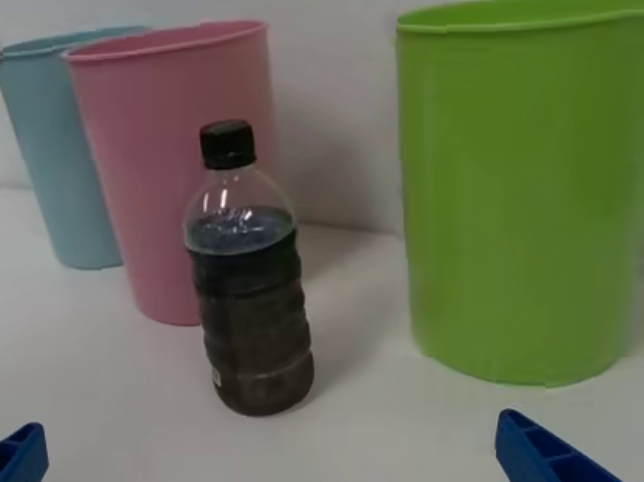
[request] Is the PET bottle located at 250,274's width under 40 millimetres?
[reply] No.
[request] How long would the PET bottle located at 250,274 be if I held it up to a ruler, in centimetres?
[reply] 18.5
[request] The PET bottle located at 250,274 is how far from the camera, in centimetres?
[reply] 34.7
